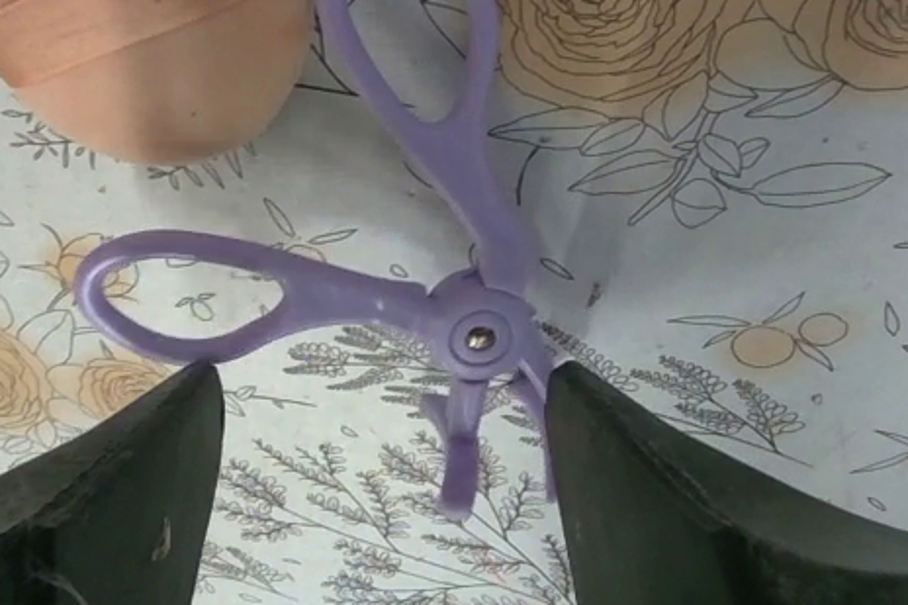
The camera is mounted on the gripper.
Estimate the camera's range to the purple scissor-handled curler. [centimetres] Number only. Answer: 15.1
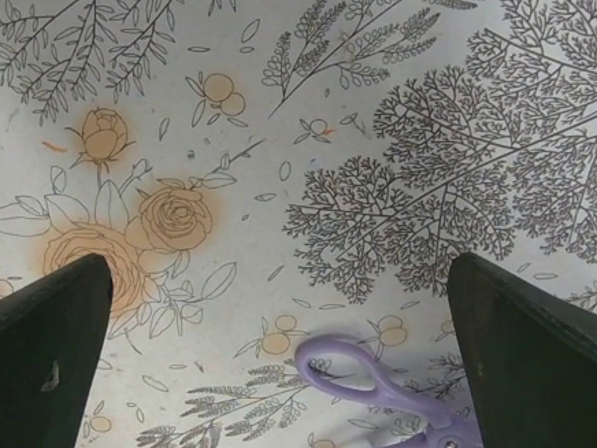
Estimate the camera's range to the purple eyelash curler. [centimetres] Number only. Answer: 23.9
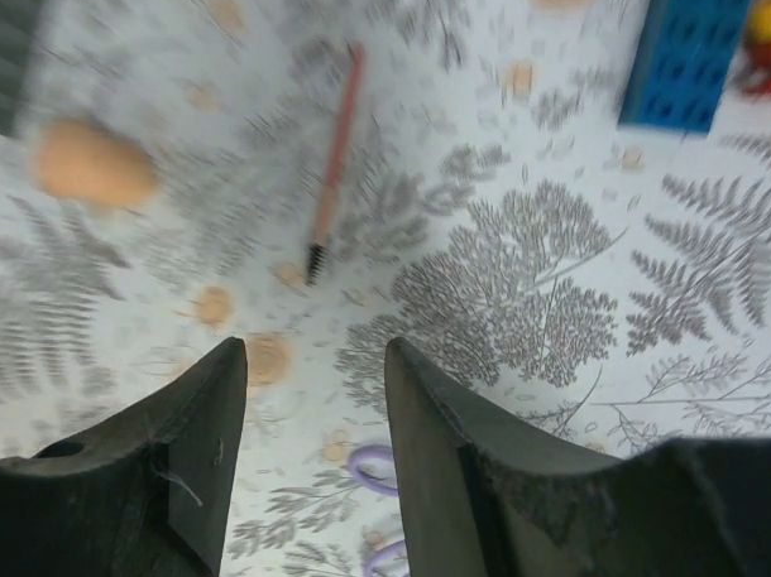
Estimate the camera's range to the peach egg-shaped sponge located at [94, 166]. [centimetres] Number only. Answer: 25.0
